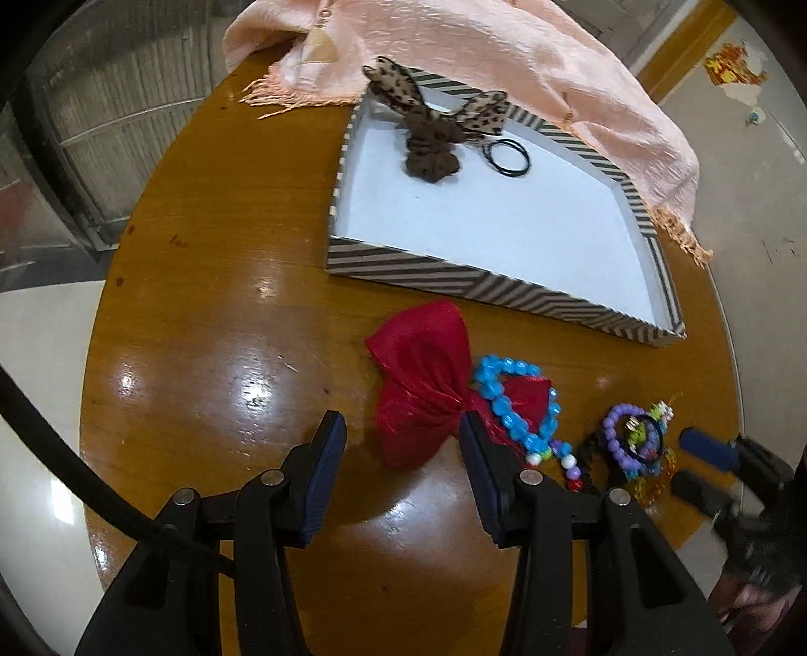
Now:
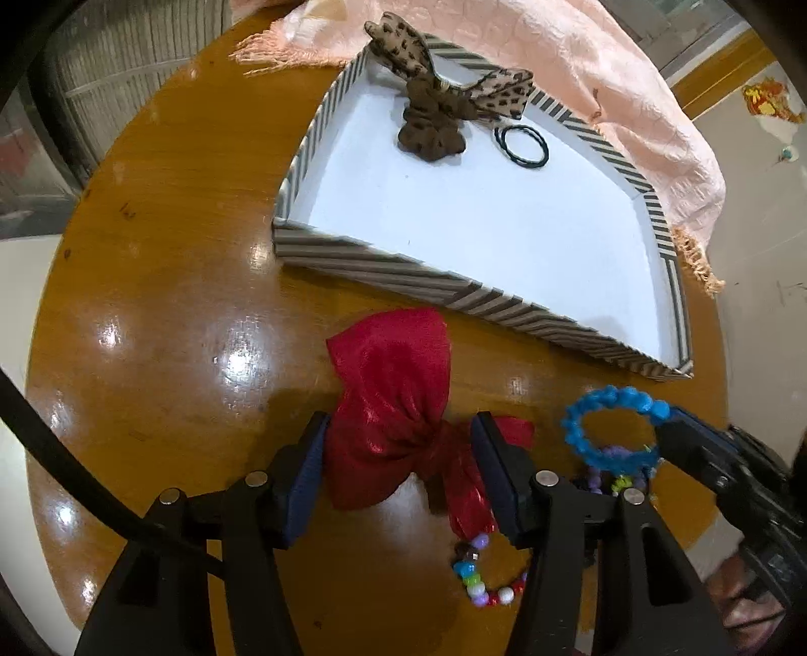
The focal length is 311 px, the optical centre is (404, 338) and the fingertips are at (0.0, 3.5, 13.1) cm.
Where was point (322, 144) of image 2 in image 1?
[347, 174]
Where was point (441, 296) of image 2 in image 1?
[460, 287]
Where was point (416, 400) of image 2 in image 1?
[445, 377]
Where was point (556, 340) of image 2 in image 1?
[557, 315]
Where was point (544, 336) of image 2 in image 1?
[546, 313]
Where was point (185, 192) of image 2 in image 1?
[229, 223]
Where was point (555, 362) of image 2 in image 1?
[558, 334]
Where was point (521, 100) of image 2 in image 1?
[500, 118]
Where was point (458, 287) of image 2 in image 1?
[473, 278]
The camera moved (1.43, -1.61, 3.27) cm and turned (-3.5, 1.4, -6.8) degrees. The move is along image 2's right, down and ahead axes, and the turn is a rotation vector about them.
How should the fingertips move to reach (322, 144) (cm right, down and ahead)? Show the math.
Match in image 1: (347, 174)
Lens distortion: too large to triangulate
Depth ≈ 13.1 cm
Right of the camera ≈ -4.2 cm
Down from the camera ≈ -9.9 cm
From the fingertips = (right, down, depth) − fingertips = (-4.2, -9.9, 13.1) − (0.0, 3.5, 13.1) = (-4.2, -13.4, 0.0) cm
Between the fingers? no
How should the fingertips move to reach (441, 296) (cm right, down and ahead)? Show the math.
Match in image 1: (460, 287)
Lens distortion: small
With the camera's turn undone = (460, 287) rotated by (3.5, -1.4, 6.8) degrees = (460, 274)
Shift in y = 274 − 296 = -22 px
Pixels from centre = 274 − 338 = -64 px
Depth = (focal length × move down − pixels from centre × move ahead) ÷ shift = (311 × (-1.61) − (-64) × 3.27) ÷ (-22) = (-500.71 − (-209.28)) ÷ (-22) = -291.43 ÷ (-22) = 13.2 cm
Right of the camera = (x − centre x) × depth ÷ focal length = (441 − 404) × 13.2 ÷ 311 = 1.6 cm
Down from the camera = (y − centre y) × depth ÷ focal length = (296 − 338) × 13.2 ÷ 311 = -1.8 cm
From the fingertips = (right, down, depth) − fingertips = (1.6, -1.8, 13.2) − (0.0, 3.5, 13.1) = (1.6, -5.3, 0.1) cm
Between the fingers? no
